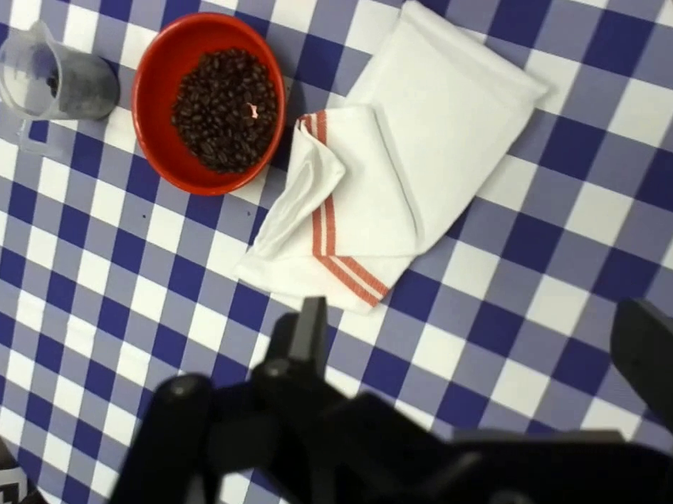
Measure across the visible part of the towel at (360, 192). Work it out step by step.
Physical size ≈ 30.6 cm
Edges: (284, 296), (474, 38)
Apparent size = √((474 − 284)² + (296 − 38)²) = 320 px
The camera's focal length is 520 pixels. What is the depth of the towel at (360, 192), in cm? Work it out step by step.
Depth = focal length × physical size ÷ apparent size = 520 × 30.6 ÷ 320 = 49.7 cm
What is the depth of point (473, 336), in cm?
49.7
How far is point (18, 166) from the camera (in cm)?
61.6
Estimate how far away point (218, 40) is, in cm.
48.9
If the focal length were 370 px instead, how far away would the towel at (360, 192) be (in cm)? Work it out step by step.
Depth = focal length × physical size ÷ apparent size = 370 × 30.6 ÷ 320 = 35.4 cm
